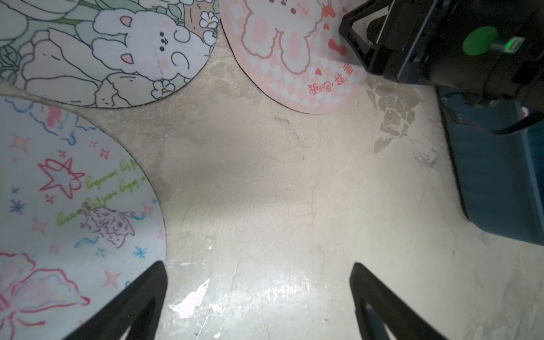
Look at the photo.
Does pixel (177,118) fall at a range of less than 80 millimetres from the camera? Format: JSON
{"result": false}
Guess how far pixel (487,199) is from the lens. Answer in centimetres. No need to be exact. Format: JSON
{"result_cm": 24}
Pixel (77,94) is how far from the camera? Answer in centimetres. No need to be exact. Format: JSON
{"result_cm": 12}
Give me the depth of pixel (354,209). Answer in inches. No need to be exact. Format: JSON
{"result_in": 8}
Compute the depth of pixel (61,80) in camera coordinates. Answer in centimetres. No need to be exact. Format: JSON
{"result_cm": 12}
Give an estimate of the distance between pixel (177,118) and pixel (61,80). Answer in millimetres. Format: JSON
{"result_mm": 71}
